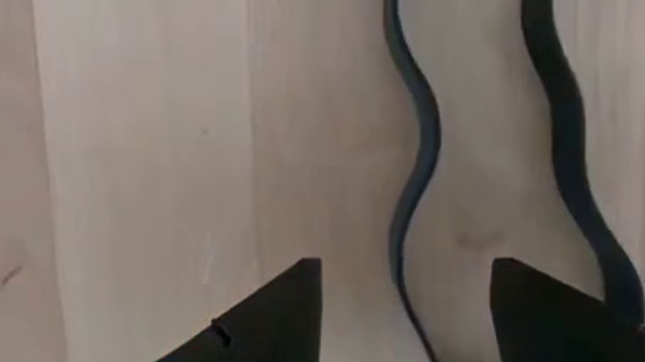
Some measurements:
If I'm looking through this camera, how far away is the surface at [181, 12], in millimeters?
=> Estimated at 122 mm.
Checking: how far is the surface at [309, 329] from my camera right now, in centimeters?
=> Depth: 8.9 cm.
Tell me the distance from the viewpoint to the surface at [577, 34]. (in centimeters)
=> Estimated at 12.4 cm.
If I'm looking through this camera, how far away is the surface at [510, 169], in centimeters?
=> Around 12.7 cm.
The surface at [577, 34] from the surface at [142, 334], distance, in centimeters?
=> That's roughly 12.4 cm.
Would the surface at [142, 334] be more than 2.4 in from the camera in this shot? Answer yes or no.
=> Yes
